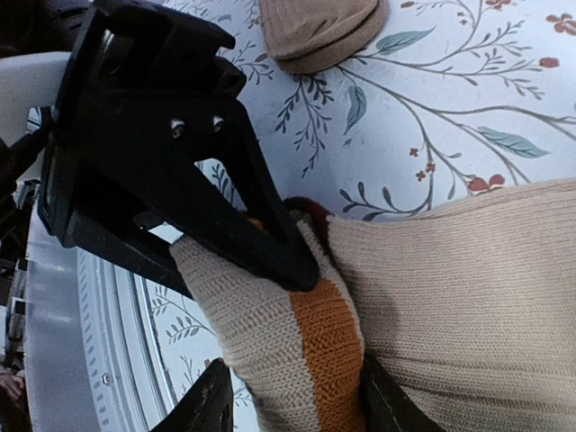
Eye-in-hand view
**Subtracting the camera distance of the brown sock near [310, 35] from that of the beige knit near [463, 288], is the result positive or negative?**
negative

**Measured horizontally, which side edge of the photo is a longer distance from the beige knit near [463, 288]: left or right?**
left

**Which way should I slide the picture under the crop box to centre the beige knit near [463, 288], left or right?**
left

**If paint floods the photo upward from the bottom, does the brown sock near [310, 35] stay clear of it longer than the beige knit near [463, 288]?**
yes

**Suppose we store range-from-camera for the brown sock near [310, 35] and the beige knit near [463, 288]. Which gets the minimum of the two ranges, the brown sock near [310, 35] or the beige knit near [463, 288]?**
the beige knit

